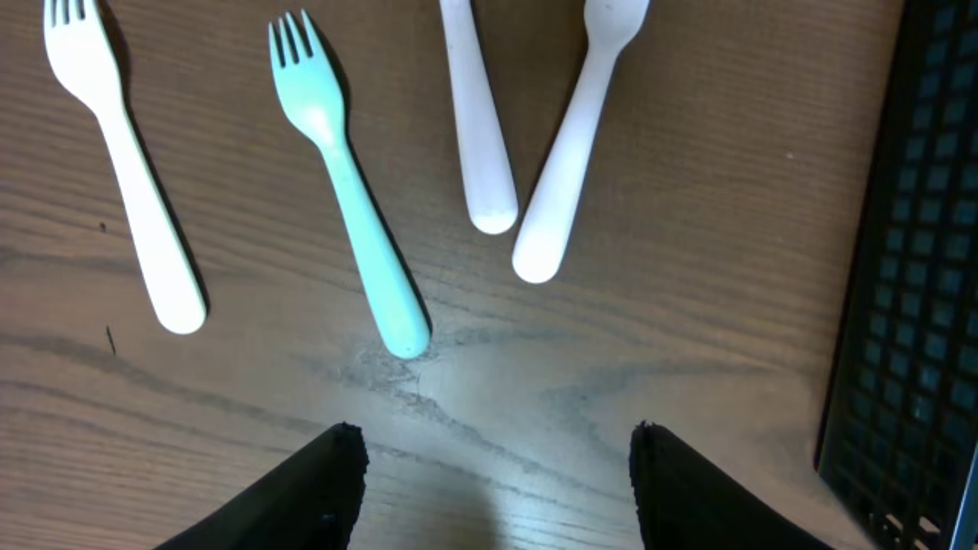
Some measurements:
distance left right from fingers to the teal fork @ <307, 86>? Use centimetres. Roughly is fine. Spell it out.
eight centimetres left
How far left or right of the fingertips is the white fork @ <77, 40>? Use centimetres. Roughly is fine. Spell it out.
seventeen centimetres left
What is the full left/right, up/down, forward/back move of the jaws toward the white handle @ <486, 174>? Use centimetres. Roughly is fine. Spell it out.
zero centimetres left, two centimetres up, fourteen centimetres forward
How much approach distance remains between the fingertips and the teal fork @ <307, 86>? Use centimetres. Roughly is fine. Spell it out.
fifteen centimetres
